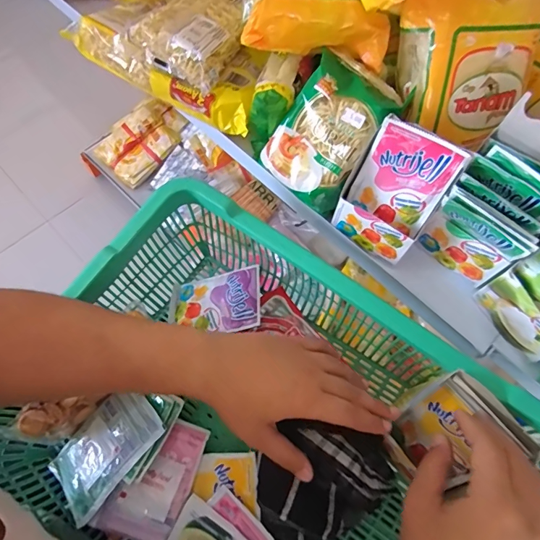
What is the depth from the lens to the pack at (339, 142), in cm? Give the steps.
Edges: (369, 71), (288, 188)
Real span parallel to the image plane ≈ 14.5 cm
Apparent span = sqrt((369 - 288)^2 + (188 - 71)^2) = 142 px
Focal length ≈ 400 px
Depth = focal length * real span / apparent span = 400 * 14.5 / 142 = 40.8 cm
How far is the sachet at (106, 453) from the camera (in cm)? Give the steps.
Edges: (150, 402), (67, 501)
Real span parallel to the image plane ≈ 12.3 cm
Apparent span = sqrt((150 - 67)^2 + (501 - 402)^2) = 129 px
Depth = focal length * real span / apparent span = 400 * 12.3 / 129 = 38.1 cm
